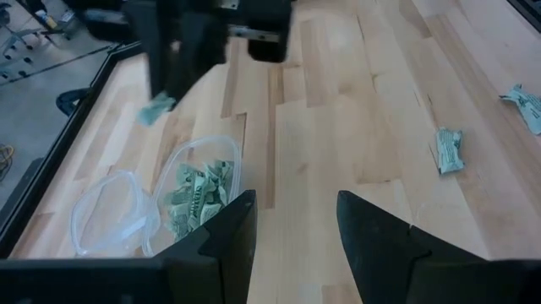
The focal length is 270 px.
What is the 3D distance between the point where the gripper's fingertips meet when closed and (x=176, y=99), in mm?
146

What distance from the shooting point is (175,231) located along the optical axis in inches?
10.89

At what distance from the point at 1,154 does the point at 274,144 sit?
3.131 metres

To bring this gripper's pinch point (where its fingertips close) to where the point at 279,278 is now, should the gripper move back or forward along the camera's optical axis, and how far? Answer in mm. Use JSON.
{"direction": "forward", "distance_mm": 143}

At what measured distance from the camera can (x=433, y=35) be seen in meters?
0.362

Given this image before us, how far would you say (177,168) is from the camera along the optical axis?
0.326 m

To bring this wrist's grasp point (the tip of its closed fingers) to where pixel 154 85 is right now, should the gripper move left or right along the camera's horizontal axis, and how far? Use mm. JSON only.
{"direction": "left", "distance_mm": 102}

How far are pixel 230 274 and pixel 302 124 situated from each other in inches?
11.63

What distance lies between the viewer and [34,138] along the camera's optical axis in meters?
2.427

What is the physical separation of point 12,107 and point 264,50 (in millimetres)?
3913

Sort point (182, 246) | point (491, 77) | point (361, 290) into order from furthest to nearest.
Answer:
1. point (491, 77)
2. point (361, 290)
3. point (182, 246)

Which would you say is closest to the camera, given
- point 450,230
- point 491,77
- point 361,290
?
point 361,290

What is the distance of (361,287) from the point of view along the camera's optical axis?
8.4cm

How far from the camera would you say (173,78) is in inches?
8.40

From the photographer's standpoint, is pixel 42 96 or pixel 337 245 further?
pixel 42 96

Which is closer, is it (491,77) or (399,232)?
(399,232)

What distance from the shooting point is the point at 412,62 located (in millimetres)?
348

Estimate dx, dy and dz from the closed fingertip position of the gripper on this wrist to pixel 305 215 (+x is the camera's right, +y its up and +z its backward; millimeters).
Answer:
(23, -43, -169)

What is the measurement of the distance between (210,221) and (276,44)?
0.687ft

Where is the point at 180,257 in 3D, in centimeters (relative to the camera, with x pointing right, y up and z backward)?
(-2.0, -2.2, -5.8)

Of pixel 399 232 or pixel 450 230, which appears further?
pixel 450 230

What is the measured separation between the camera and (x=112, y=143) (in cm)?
46.4

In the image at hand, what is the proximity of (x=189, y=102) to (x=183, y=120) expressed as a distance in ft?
0.128

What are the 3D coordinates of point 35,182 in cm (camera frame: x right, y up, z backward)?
(-38.9, -4.6, -44.5)

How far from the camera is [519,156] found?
0.796ft

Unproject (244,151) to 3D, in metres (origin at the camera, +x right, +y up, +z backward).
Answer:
(-0.037, 0.004, -0.356)

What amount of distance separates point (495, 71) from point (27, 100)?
3965 millimetres
